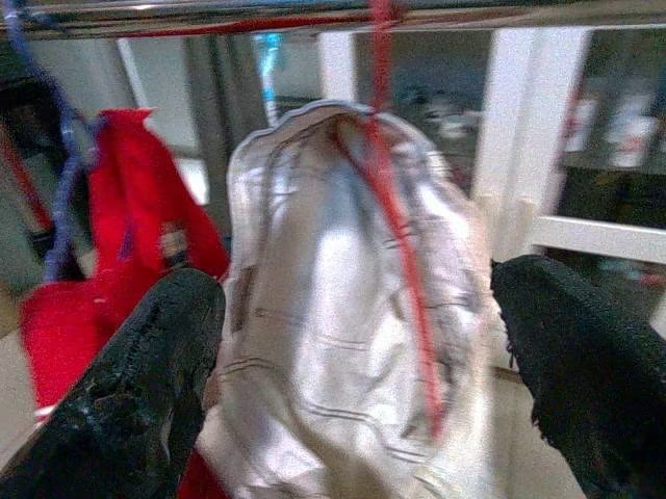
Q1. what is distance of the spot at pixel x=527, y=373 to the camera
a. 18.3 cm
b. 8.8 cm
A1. b. 8.8 cm

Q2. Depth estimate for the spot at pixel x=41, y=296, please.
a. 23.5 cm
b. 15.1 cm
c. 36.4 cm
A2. c. 36.4 cm

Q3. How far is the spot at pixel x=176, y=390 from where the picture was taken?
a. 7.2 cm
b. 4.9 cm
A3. a. 7.2 cm

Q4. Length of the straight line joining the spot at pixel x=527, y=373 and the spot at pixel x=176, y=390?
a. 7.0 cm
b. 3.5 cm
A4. a. 7.0 cm

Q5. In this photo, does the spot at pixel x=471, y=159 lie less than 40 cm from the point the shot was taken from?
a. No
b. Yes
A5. a. No

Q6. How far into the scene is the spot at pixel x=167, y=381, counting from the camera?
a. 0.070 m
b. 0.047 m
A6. a. 0.070 m

